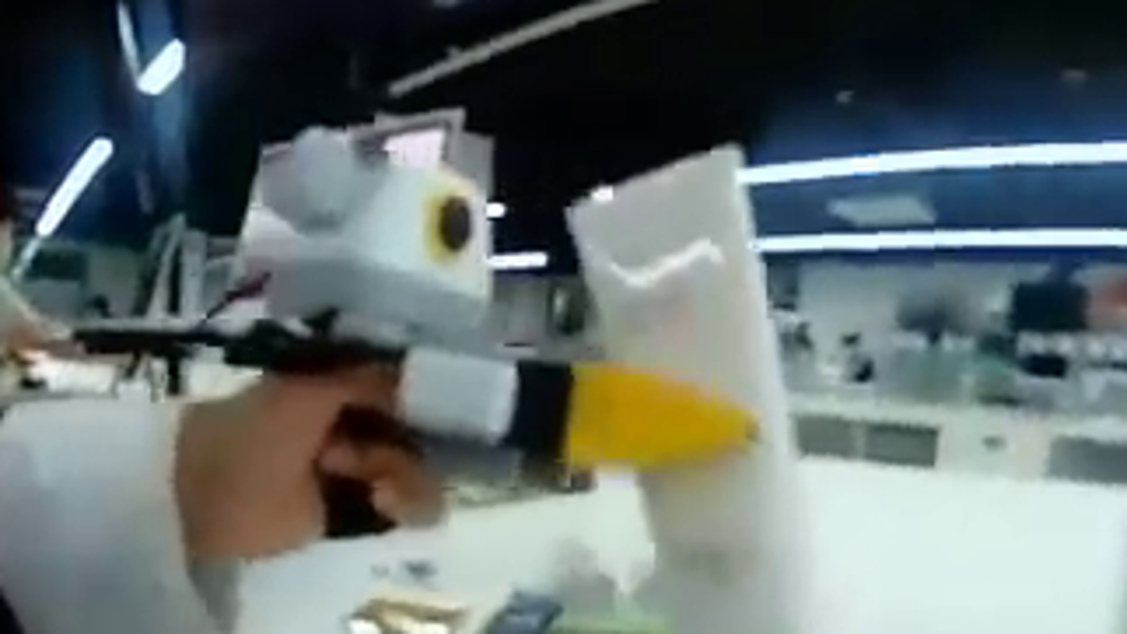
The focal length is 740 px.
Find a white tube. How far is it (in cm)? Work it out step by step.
Location: (680, 306)
Endpoints: (643, 478), (792, 451)
Size in the image = √((792 - 643)² + (478 - 451)²) = 151 px
Actual size ≈ 4.2 cm
Depth = focal length × actual size / size in the image = 740 × 4.2 / 151 = 20.6 cm
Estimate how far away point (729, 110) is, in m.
4.51
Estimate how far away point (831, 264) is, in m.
5.18
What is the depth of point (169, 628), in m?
0.22
